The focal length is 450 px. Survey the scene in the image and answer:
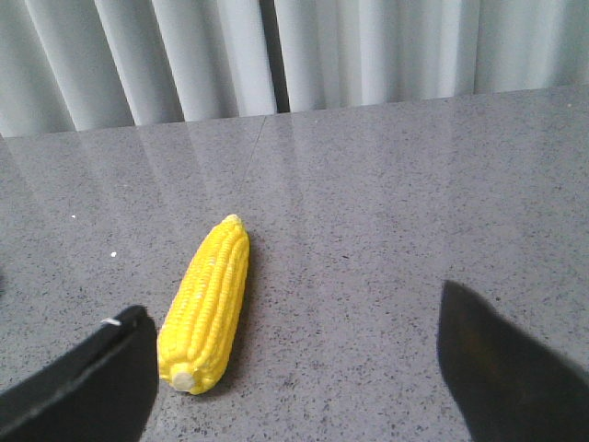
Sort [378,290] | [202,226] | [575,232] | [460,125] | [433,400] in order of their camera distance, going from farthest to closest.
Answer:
[460,125]
[202,226]
[575,232]
[378,290]
[433,400]

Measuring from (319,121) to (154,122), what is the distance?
0.939ft

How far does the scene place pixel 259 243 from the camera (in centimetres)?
44.0

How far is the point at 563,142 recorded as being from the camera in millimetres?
524

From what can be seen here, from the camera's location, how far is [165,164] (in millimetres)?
615

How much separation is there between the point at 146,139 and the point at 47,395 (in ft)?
2.18

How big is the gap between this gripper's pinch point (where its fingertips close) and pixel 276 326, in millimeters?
239

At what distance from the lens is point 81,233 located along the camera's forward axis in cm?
49.5

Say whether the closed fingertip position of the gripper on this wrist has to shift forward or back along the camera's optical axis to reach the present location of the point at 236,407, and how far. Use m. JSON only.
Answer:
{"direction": "forward", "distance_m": 0.179}

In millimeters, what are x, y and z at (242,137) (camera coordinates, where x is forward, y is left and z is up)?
(659, 71, 106)

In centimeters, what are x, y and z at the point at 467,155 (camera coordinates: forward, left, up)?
(52.9, -20.5, 6.4)

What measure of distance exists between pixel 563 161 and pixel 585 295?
205 mm

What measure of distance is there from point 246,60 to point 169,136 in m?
0.16

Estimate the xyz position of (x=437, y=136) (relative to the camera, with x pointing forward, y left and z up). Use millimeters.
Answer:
(578, -185, 93)

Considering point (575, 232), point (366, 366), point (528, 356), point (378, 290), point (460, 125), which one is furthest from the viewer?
point (460, 125)

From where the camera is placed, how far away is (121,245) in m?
0.46

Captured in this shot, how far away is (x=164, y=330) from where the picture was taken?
299 millimetres

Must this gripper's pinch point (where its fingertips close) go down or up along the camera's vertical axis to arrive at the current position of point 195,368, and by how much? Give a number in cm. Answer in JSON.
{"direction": "down", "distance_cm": 6.6}

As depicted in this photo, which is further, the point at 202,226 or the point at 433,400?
the point at 202,226

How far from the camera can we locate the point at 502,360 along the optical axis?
0.282 feet

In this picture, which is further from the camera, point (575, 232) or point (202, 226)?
point (202, 226)

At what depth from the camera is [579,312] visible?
12.69 inches

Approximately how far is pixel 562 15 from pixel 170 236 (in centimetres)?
57.9

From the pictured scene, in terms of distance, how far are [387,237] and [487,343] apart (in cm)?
33.4

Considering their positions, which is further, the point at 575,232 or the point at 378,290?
the point at 575,232

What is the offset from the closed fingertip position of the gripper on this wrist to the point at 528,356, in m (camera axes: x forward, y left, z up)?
(-0.034, -0.040, 0.005)

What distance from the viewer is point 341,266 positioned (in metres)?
0.40
